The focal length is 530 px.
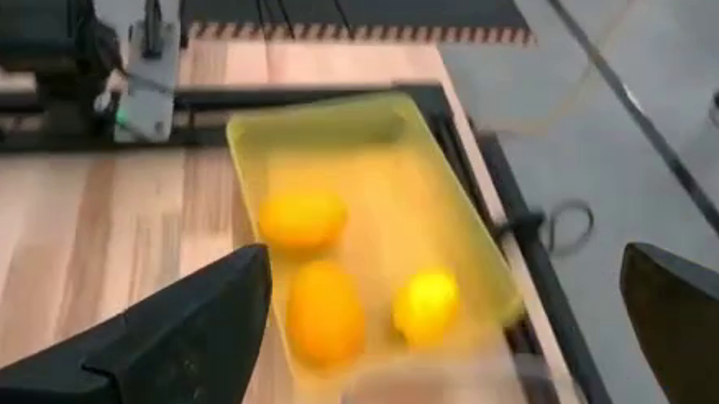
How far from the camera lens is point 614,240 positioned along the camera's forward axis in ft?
5.385

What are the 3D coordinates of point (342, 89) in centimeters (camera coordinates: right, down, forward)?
(-1.9, -13.1, 61.6)

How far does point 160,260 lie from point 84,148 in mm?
152

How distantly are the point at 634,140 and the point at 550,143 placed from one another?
365 millimetres

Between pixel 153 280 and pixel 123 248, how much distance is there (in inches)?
1.66

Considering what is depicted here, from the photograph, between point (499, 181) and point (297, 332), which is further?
point (499, 181)

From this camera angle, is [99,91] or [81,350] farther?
[99,91]

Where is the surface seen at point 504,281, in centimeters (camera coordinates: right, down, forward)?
(11.9, 6.4, 42.6)

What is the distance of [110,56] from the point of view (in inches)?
18.33

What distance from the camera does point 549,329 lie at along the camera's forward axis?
0.439 metres

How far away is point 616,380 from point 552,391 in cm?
110.6

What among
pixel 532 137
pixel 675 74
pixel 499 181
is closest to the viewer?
pixel 499 181

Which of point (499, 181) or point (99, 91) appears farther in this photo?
point (499, 181)

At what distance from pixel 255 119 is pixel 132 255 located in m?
0.162

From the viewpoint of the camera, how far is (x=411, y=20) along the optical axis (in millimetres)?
2349

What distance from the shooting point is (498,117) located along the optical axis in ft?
6.450

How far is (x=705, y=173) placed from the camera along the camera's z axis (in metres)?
1.880

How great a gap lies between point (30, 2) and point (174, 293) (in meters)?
0.417

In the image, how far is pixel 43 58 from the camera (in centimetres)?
42.0

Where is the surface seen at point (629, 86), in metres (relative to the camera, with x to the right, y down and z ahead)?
(1.172, -0.501, 2.191)

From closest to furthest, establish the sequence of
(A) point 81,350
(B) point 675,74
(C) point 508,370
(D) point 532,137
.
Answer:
(A) point 81,350 → (C) point 508,370 → (D) point 532,137 → (B) point 675,74

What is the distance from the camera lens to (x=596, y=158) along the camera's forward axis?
6.142ft

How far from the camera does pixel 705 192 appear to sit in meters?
1.816
